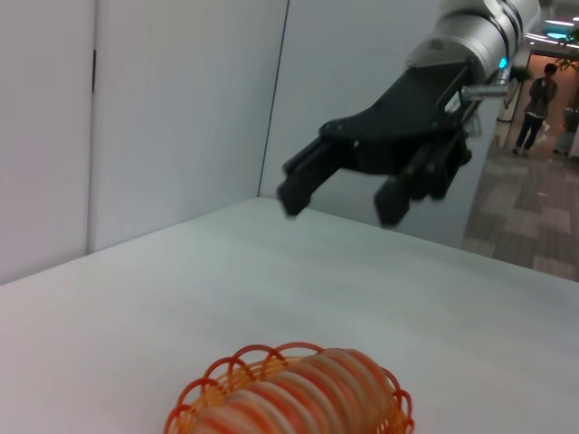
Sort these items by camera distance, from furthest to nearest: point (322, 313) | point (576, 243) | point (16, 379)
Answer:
point (576, 243)
point (322, 313)
point (16, 379)

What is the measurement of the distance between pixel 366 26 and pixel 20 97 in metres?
0.499

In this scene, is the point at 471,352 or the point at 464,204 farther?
the point at 464,204

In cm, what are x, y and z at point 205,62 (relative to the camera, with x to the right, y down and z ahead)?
(-9.4, -19.0, 67.1)

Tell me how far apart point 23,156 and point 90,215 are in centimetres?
10.8

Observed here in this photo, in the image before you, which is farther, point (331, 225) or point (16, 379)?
point (331, 225)

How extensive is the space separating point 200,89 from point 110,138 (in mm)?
153

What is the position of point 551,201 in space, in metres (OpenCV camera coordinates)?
(1.576, -0.109, 3.275)

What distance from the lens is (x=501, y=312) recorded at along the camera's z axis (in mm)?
603

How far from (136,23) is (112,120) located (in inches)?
3.87

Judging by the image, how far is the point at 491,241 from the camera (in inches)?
93.53

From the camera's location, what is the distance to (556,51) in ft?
12.160

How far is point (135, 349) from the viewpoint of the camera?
1.421 ft

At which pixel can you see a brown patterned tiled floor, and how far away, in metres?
(534, 218), 2.857 metres

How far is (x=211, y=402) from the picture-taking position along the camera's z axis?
1.078 feet

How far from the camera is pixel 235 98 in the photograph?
756 mm

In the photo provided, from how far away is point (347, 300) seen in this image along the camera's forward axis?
575 mm

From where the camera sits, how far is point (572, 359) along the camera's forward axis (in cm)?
52.2
